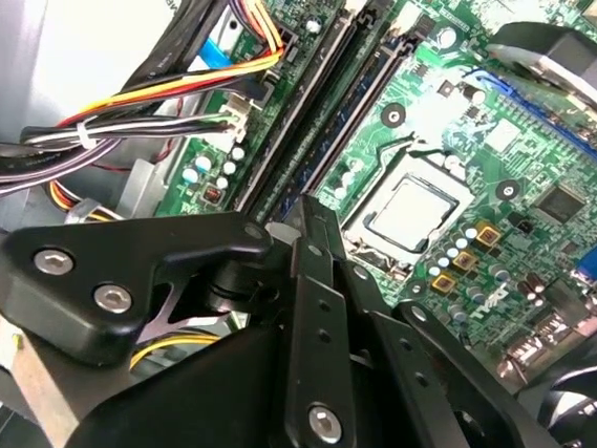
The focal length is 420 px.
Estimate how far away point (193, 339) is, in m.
0.23
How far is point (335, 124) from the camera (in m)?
0.19
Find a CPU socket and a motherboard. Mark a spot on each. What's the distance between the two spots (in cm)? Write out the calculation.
CPU socket: at (418, 199), depth ≈ 21.7 cm
Motherboard: at (443, 121), depth ≈ 20.0 cm
Offset in the image plane ≈ 3.7 cm
Depth offset = 21.7 - 20.0 = 1.7 cm
Distance = √(offset in the image plane² + depth offset²) = √(3.7² + 1.7²) = 4.1 cm
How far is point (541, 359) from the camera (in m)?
0.26
